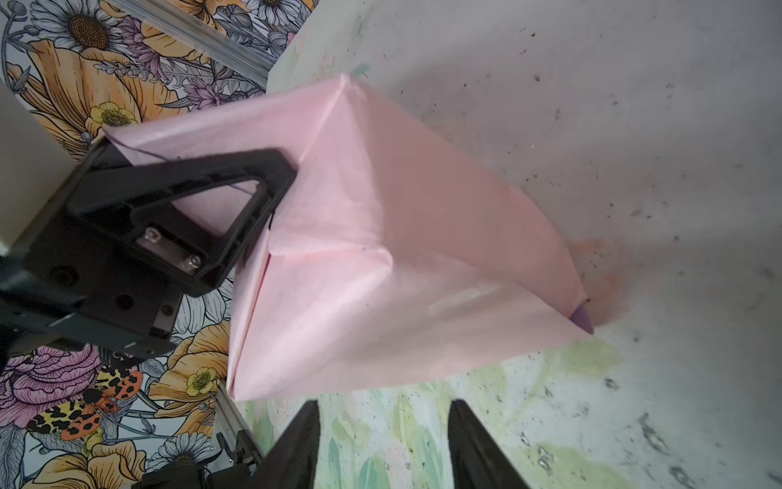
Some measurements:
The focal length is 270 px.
To aim the arm at the pink paper located at (408, 276), jog it 0.8cm right and 5.0cm up.
